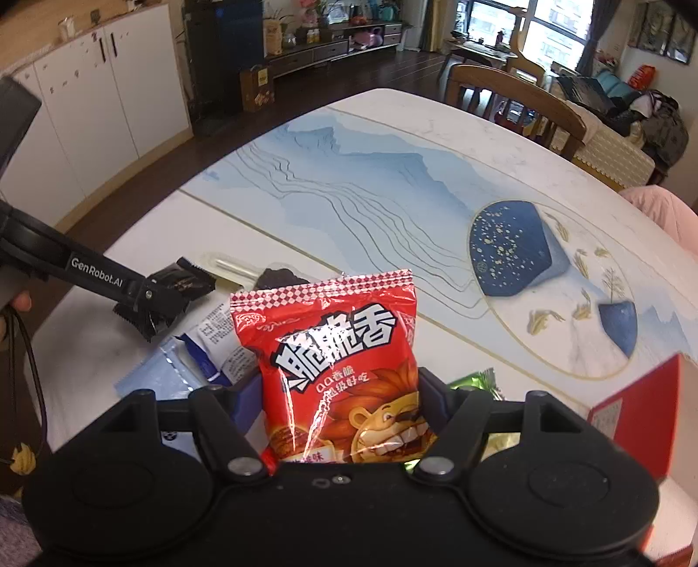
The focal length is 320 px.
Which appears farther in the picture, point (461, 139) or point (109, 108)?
point (109, 108)

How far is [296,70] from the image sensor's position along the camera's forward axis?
2404 mm

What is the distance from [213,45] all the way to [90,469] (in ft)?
7.403

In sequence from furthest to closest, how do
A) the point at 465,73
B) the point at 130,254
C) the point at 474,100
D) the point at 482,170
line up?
the point at 474,100 > the point at 465,73 > the point at 482,170 > the point at 130,254

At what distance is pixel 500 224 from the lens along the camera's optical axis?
33.4 cm

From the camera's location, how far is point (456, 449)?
6.2 cm

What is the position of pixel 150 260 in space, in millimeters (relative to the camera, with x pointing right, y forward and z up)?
(-188, 278, 37)

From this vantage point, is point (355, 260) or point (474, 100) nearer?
point (355, 260)

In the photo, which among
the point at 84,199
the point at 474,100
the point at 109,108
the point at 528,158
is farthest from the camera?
the point at 474,100

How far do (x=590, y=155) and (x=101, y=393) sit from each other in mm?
2130

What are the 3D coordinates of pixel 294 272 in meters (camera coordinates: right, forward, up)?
(-0.042, 0.278, 0.022)

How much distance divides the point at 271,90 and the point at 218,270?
90.20 inches

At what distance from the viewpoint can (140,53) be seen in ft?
3.611

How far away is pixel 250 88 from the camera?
5.996ft

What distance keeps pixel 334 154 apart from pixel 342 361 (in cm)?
33.8

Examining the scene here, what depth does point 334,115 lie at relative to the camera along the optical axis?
461mm

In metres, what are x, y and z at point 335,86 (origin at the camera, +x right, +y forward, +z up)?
(-0.065, 2.325, 1.780)

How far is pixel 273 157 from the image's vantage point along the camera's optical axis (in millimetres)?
383

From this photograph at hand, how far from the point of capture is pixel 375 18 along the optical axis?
2.844 m

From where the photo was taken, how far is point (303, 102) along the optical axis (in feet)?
6.812

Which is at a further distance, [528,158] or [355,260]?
[528,158]

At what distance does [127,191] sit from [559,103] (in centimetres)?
200.6

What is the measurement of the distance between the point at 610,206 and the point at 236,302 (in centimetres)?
58.7
